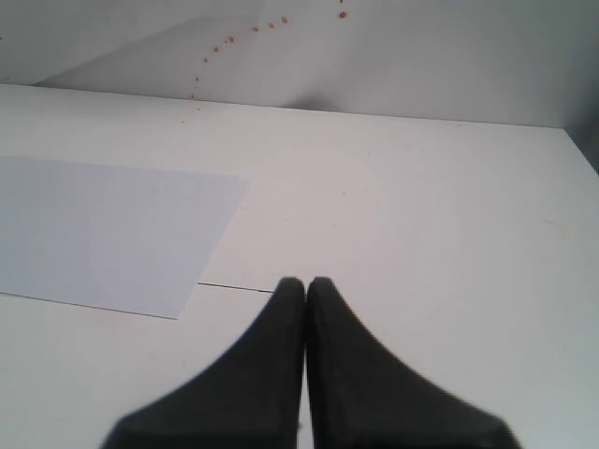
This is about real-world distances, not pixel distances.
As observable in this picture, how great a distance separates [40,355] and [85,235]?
0.13 m

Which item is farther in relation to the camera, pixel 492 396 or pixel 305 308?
pixel 492 396

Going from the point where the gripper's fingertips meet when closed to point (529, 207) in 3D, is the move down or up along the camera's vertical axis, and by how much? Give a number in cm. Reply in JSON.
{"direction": "up", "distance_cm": 3.1}

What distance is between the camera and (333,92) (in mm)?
685

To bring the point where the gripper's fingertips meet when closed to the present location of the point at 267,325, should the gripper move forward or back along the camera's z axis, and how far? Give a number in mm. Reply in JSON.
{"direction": "back", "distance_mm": 31}

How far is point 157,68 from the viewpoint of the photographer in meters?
0.70

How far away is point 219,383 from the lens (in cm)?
6.7

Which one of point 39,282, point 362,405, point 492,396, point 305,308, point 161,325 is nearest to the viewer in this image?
point 362,405

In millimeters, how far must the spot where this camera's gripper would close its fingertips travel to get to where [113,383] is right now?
231

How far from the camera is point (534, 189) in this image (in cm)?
52.5

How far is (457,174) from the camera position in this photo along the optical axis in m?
0.55

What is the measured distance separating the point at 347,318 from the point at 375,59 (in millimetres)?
608

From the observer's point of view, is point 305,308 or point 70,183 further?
point 70,183

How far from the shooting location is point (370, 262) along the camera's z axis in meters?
0.41

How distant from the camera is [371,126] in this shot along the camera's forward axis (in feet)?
2.15

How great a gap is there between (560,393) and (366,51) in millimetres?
483

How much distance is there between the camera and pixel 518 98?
0.65m

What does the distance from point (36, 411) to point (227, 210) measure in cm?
23.9

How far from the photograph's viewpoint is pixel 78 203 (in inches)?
18.46

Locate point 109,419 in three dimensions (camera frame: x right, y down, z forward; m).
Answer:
(-0.113, 0.129, 0.280)

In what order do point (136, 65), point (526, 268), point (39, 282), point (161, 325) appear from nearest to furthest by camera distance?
point (161, 325)
point (39, 282)
point (526, 268)
point (136, 65)

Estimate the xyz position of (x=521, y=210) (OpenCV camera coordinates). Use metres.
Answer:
(0.234, 0.006, 0.488)

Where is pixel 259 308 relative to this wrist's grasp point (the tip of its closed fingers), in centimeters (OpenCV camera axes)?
(-3.2, 4.6, 23.8)

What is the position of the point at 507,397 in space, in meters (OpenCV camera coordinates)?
(0.135, 0.125, 0.302)

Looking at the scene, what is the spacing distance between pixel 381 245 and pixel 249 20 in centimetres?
38.7

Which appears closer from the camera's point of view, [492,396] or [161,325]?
[492,396]

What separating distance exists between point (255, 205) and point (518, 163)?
0.34 m
